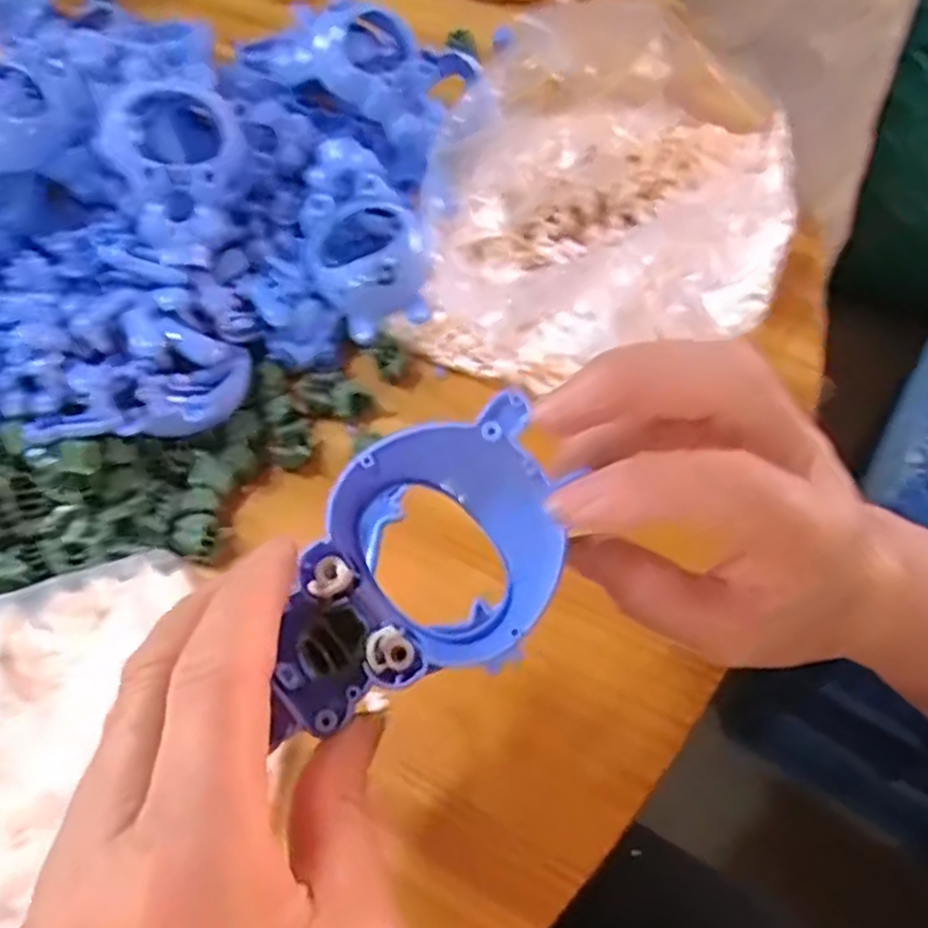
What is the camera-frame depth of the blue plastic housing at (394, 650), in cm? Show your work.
Opposite edges: (520, 393), (272, 747)
Real span across the view ~ 11.1 cm
Span in the image = sqrt((520 - 272)**2 + (747 - 393)**2) = 432 px
Focal length ~ 770 px
Depth = focal length * real span / span in the image = 770 * 11.1 / 432 = 19.8 cm
